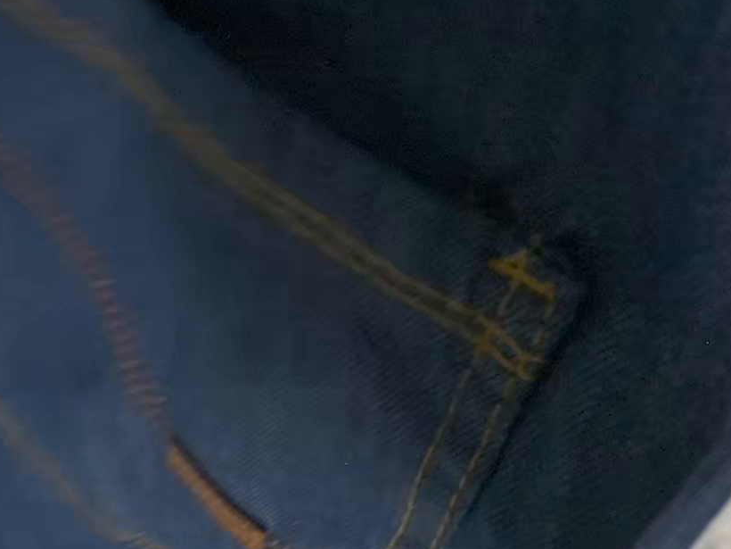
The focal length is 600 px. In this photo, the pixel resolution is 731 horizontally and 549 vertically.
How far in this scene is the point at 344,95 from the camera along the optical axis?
0.350 ft

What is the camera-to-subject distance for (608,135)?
0.280 ft

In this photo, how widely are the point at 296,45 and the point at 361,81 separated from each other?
0.013m

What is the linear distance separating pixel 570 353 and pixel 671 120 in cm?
4.2

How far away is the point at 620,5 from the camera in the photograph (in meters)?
0.077

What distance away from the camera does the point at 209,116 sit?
0.120 meters

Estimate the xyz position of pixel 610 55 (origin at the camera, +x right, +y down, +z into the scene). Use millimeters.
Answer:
(35, -29, 81)

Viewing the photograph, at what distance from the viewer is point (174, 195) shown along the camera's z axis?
13.1 cm

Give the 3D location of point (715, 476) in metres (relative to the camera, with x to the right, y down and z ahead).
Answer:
(0.064, 0.035, 0.097)

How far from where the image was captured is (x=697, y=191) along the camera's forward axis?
0.265 ft

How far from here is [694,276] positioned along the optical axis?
0.086 meters

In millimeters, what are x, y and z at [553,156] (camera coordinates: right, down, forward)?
(30, -18, 92)

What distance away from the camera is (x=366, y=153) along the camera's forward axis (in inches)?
4.22

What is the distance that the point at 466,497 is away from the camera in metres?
0.125
